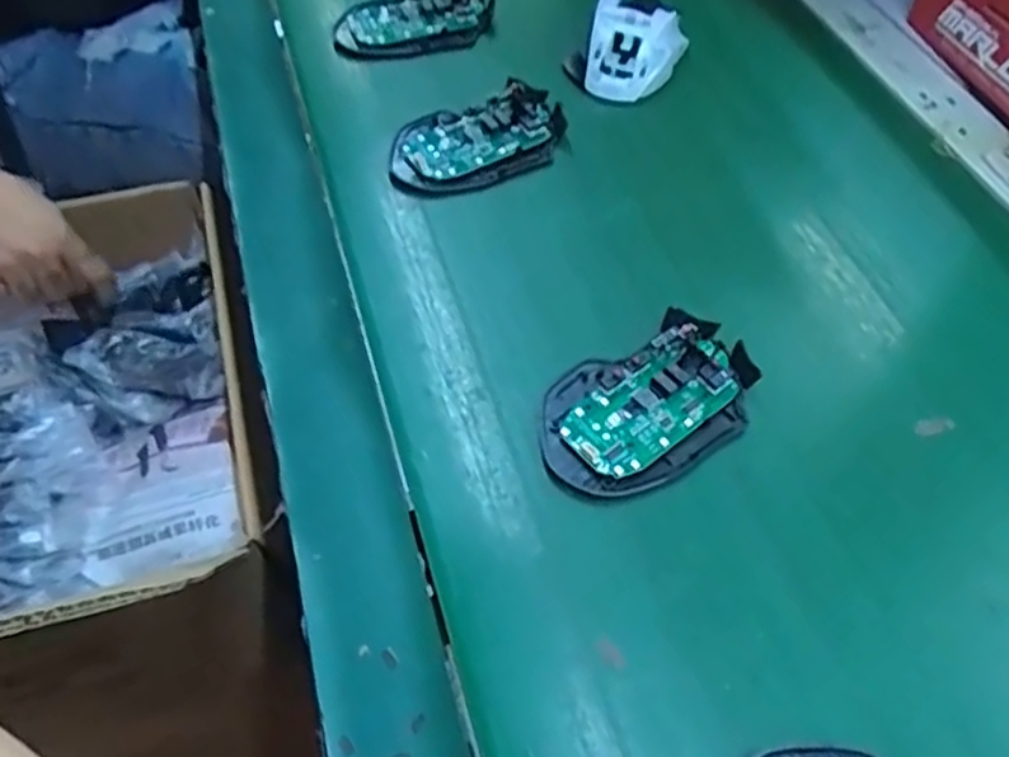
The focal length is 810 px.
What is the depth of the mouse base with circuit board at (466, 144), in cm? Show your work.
Edges: (391, 182), (561, 106)
Physical size ~ 11.6 cm
Size in pixels = sqrt((561 - 391)**2 + (182 - 106)**2) = 186 px
Distance = focal length * physical size / size in pixels = 810 * 11.6 / 186 = 50.5 cm
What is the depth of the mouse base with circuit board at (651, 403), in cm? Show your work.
Edges: (547, 471), (745, 348)
Physical size ~ 11.1 cm
Size in pixels = sqrt((745 - 547)**2 + (471 - 348)**2) = 233 px
Distance = focal length * physical size / size in pixels = 810 * 11.1 / 233 = 38.6 cm
